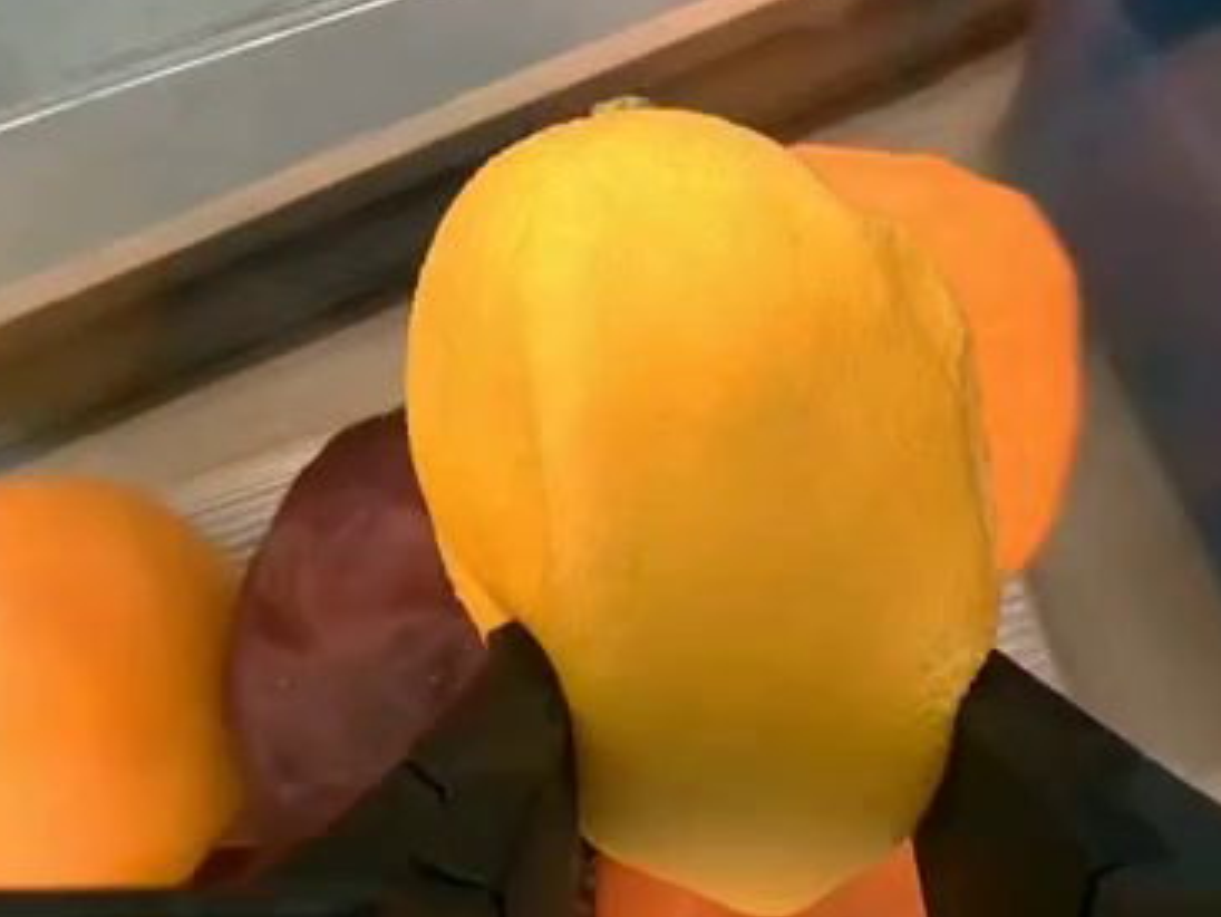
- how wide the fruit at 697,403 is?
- about 4.9 cm
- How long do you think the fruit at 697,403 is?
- about 7.3 cm
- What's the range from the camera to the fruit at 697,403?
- about 8.5 cm
